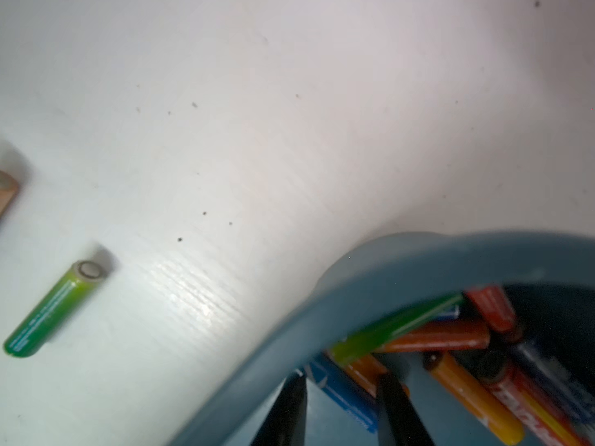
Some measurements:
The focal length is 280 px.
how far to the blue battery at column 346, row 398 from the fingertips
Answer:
~9mm.
